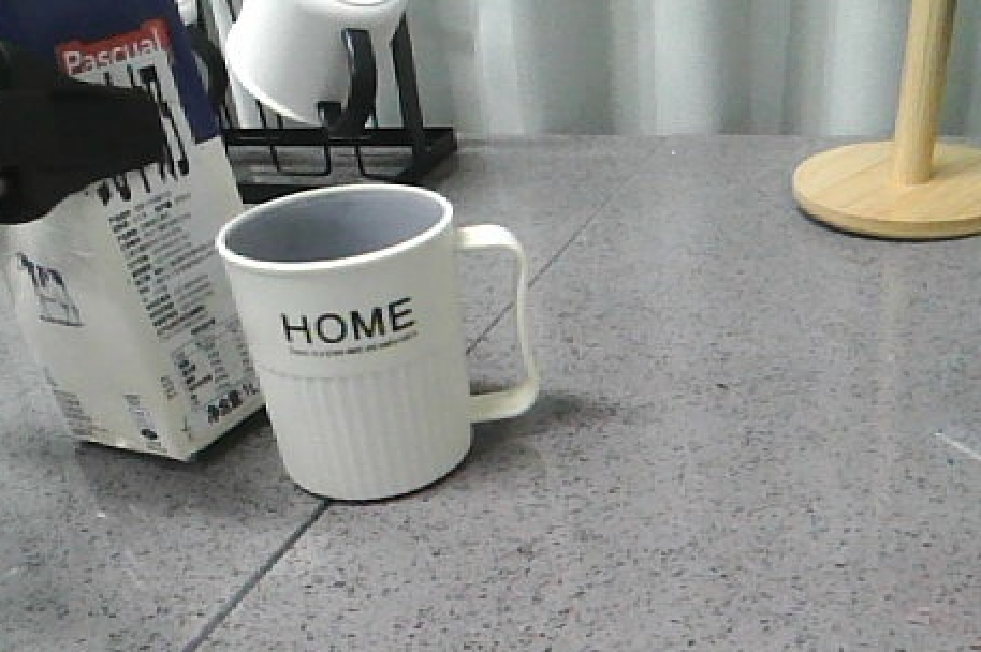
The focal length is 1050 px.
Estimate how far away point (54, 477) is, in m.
0.43
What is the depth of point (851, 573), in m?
0.34
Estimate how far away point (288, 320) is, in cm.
35.2
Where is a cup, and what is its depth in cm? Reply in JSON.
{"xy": [365, 348], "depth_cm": 35.8}
